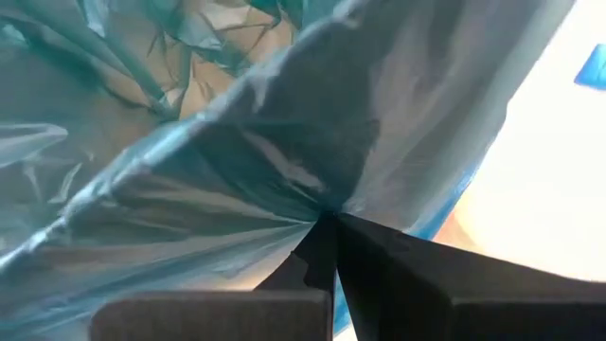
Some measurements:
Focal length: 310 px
In camera coordinates, the spot at 522,154 has a depth of 0.22 metres.
In camera coordinates, the spot at 569,79 has a depth of 0.22 metres.
In camera coordinates, the spot at 350,266 has a depth of 0.07 metres.
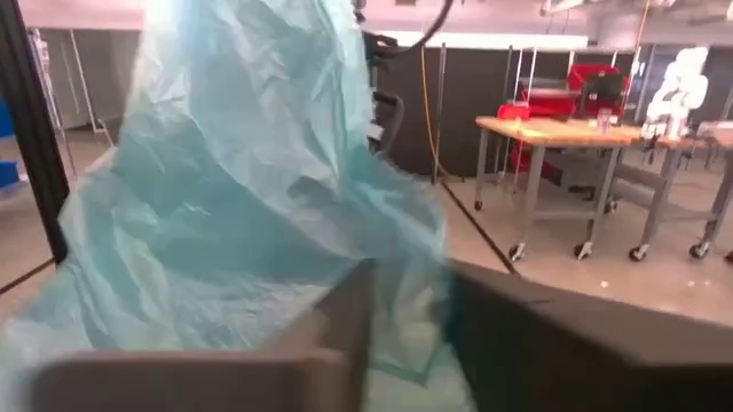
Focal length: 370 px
In camera coordinates, the spot at 690,135 has a depth of 2.74 metres.
In camera coordinates, the spot at 685,213 has a depth of 2.92 metres.
In camera coordinates, the spot at 211,232 has a depth of 0.11 metres.
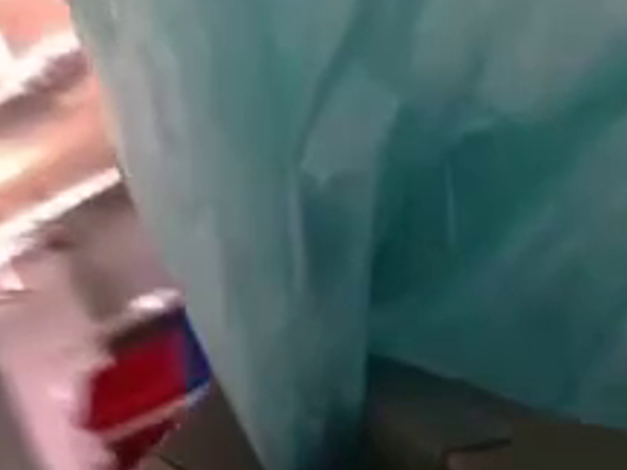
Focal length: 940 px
In camera coordinates, the spot at 387,448 has a depth of 0.08 metres.
In camera coordinates, the spot at 448,465 has a depth of 0.06 metres.
In camera coordinates, the spot at 233,436 has a depth of 0.08 metres.
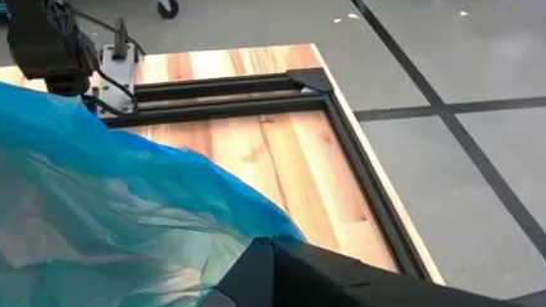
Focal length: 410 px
In camera coordinates, the spot at 459,20 has a depth of 2.60 metres.
In camera coordinates, the spot at 234,42 has a depth of 2.23 metres.
In camera coordinates, the spot at 501,209 has a depth of 1.56 metres.
